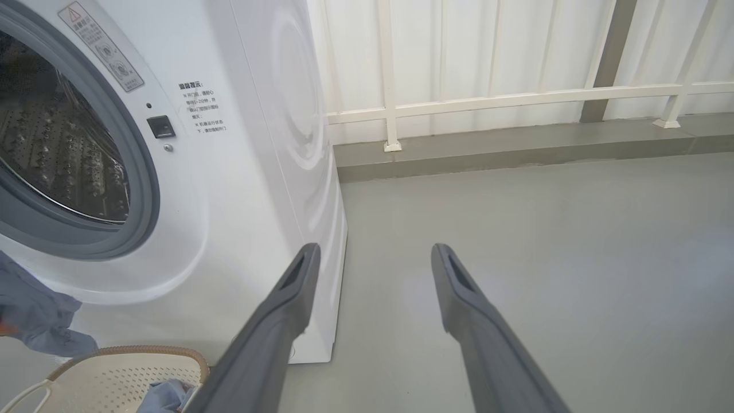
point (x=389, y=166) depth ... 103.9 centimeters
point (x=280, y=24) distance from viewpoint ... 35.2 centimeters
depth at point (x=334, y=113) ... 103.0 centimeters
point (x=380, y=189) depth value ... 101.2 centimeters
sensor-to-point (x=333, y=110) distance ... 104.4 centimeters
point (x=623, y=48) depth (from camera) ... 92.2 centimeters
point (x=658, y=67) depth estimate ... 95.4 centimeters
